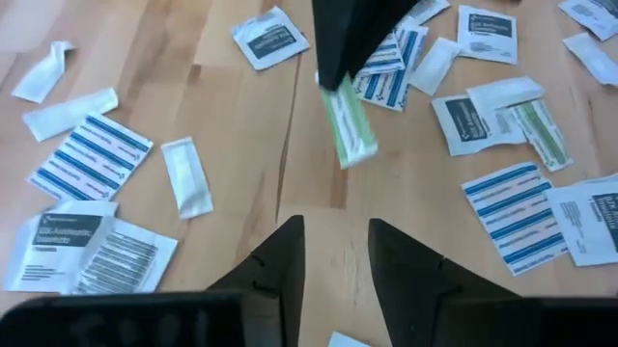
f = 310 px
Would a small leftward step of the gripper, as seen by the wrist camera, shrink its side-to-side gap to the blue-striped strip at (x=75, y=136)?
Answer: Yes
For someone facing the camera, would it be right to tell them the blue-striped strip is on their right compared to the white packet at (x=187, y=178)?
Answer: Yes
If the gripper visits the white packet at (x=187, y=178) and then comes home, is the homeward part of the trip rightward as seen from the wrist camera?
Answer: Yes
